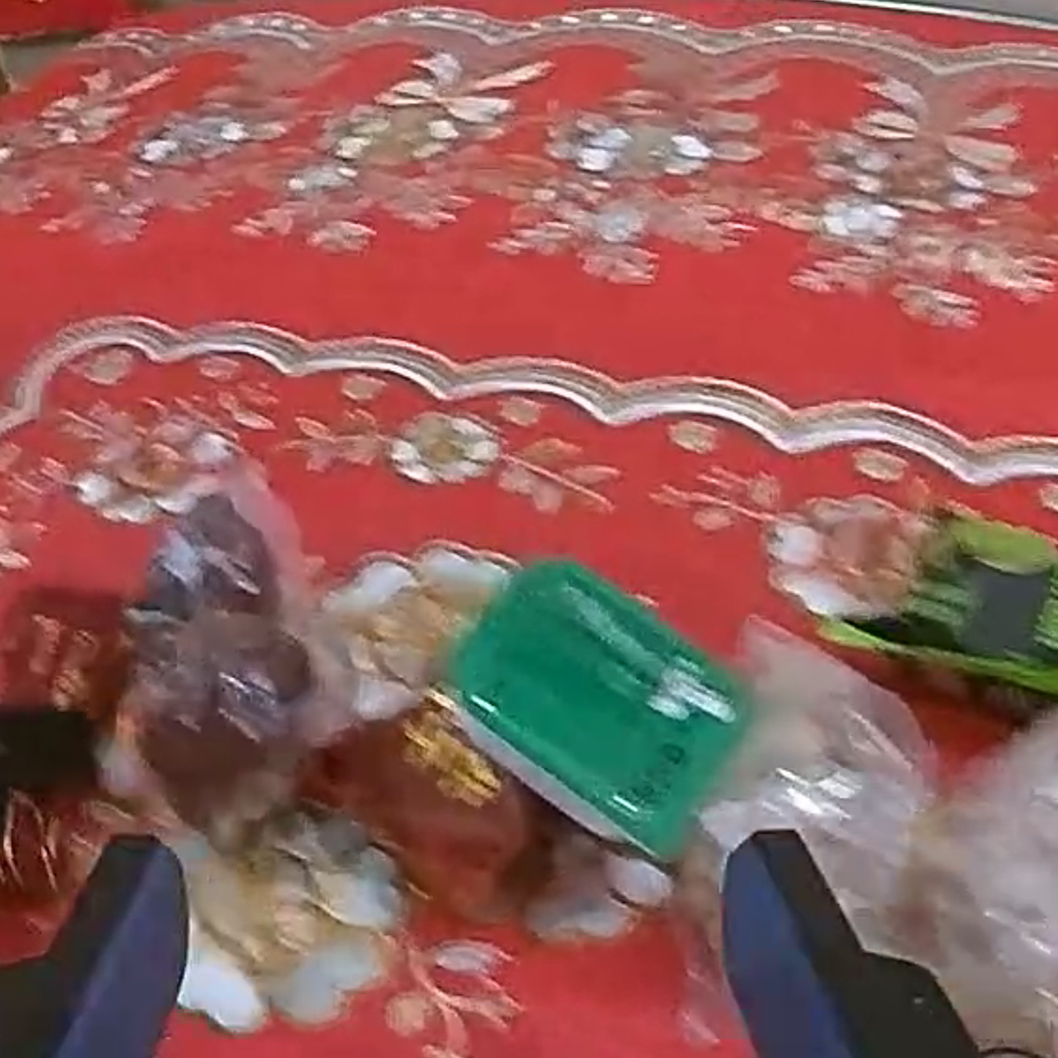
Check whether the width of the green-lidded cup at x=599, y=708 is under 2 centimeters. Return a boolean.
false
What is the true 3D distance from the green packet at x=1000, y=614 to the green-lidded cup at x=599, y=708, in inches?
Best guess: 3.4 inches.
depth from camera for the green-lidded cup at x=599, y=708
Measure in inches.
Depth: 8.1 inches.
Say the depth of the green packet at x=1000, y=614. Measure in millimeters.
I'd estimate 214 millimeters.
